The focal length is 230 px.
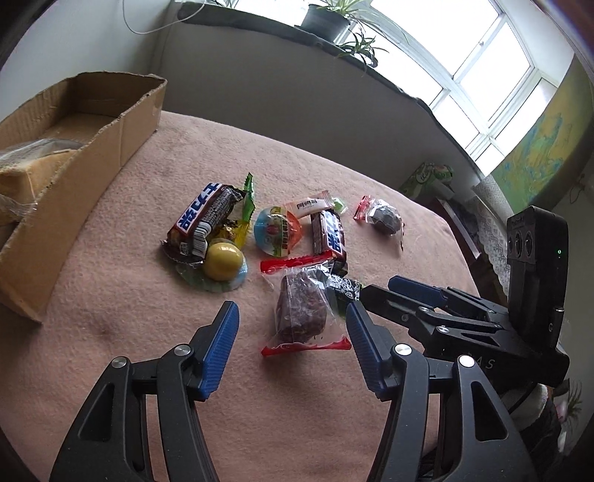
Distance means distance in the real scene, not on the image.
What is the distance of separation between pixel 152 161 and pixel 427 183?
0.97 metres

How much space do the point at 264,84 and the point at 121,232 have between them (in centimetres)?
63.9

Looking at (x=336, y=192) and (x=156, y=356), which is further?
(x=336, y=192)

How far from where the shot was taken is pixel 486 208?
94.5 cm

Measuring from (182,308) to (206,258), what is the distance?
1.47 inches

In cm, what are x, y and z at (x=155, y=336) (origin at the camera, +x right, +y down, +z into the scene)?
(-8.1, 5.3, 11.0)

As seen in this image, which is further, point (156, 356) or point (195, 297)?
point (195, 297)

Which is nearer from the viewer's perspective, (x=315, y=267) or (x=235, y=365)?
(x=235, y=365)

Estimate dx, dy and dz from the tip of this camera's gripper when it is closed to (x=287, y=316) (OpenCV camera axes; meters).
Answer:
(-0.003, 0.007, 0.004)

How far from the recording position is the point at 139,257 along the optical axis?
13.2 cm

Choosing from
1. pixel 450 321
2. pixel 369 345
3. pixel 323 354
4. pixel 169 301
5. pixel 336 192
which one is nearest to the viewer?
pixel 369 345

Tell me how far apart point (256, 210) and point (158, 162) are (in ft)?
0.37

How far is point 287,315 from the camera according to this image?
0.441 feet

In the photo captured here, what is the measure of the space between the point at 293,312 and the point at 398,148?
89.1 cm

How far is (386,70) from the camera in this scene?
1.09 metres

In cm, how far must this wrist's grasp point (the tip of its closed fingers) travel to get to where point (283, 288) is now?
1.9

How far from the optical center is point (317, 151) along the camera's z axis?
782 millimetres

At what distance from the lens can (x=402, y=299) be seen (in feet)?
0.45

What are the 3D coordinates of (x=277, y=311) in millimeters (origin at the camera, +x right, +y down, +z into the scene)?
(-10, 42, 144)

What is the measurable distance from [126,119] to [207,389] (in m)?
0.19

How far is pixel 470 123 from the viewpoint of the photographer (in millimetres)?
1345

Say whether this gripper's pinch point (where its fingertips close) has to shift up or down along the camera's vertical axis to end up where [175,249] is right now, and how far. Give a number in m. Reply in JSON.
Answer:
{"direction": "up", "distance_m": 0.033}

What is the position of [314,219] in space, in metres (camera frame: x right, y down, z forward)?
(0.021, -0.027, 0.225)

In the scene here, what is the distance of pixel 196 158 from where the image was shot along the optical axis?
214mm

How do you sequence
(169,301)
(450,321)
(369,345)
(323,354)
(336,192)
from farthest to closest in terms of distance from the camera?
(336,192)
(323,354)
(169,301)
(450,321)
(369,345)

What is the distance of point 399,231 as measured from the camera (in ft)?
0.93

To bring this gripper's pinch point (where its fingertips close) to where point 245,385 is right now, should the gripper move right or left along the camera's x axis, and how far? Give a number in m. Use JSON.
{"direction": "left", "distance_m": 0.028}
